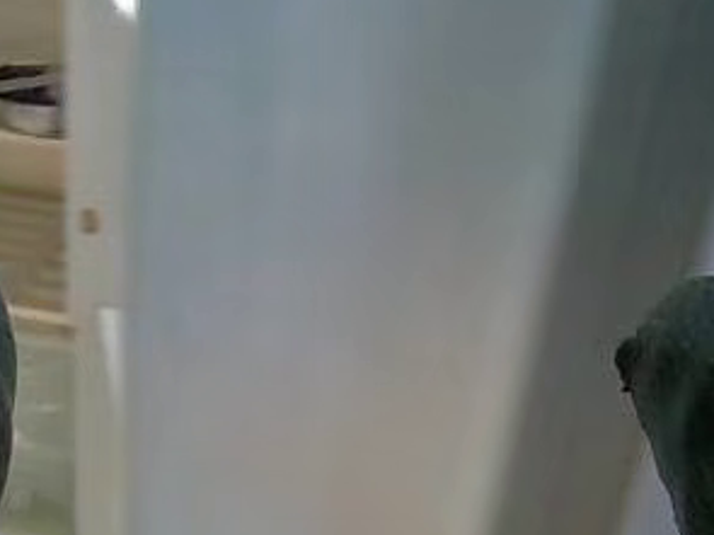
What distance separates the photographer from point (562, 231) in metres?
0.22

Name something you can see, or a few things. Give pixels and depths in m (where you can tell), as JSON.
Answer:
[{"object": "dark bowl", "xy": [15, 95], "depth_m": 0.738}, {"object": "fridge door", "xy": [390, 250]}]

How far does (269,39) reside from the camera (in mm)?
207

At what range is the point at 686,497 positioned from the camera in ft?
0.32

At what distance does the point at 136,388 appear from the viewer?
23.6 centimetres

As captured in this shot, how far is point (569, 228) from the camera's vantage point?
0.22 metres

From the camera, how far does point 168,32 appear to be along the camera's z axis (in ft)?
0.68

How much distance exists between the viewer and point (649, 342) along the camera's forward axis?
0.11 m

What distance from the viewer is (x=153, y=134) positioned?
0.701 ft
